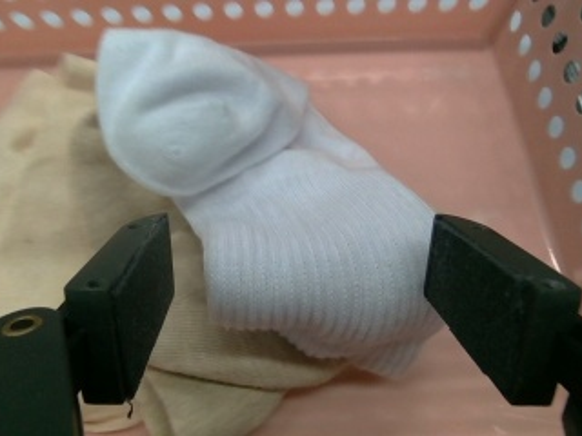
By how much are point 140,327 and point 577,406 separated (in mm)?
75

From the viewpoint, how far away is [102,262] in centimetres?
7.3

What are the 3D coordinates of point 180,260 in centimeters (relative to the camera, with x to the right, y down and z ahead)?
(-3.7, 1.4, 13.1)

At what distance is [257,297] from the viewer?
10.4 cm

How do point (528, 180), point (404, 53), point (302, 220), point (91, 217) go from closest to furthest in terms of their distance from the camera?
1. point (302, 220)
2. point (91, 217)
3. point (528, 180)
4. point (404, 53)

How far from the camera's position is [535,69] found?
180 mm

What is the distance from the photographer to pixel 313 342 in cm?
12.0

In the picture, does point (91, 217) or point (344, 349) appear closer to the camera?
point (344, 349)

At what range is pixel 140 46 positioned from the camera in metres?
0.127

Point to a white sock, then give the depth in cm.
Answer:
(284, 208), 12.6 cm

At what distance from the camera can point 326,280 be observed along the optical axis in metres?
0.107

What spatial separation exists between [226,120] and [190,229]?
4.0 cm

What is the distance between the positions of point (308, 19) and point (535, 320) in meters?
0.179

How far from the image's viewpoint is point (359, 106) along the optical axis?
197 millimetres

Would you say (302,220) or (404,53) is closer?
(302,220)

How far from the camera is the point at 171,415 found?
0.124 meters

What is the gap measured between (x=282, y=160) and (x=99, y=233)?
0.074 m

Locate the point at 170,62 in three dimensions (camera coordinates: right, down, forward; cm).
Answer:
(-3.9, -5.1, 12.6)
